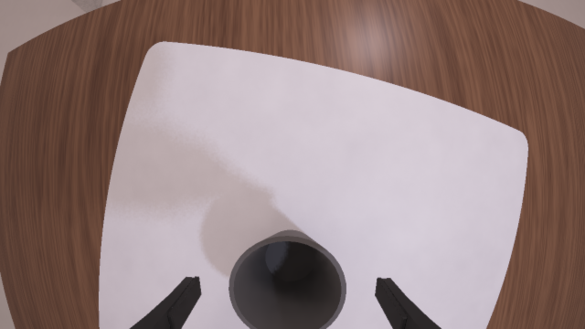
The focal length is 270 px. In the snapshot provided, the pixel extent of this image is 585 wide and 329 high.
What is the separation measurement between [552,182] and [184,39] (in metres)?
0.45

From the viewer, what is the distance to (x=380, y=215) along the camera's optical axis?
0.23 metres

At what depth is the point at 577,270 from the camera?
0.21 meters

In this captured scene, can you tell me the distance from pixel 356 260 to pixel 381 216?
44mm

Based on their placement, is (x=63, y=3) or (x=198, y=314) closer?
(x=198, y=314)

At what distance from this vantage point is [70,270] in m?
0.23

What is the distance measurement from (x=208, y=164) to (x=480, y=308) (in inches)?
12.34

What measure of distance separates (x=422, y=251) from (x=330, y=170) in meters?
0.12

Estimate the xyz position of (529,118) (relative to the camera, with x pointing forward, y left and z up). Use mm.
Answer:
(229, -274, 53)

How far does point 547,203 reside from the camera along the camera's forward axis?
0.22 metres

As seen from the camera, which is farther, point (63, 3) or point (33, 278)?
point (63, 3)

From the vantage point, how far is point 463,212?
8.79 inches

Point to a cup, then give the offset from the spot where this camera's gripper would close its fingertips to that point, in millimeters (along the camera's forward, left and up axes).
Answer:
(287,284), offset (110, 2, -49)

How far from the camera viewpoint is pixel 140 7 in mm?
245

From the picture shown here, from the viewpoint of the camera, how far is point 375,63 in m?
0.23

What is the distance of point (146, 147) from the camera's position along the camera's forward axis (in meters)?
0.23

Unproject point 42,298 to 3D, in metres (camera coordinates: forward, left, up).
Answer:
(0.223, 0.332, -0.178)
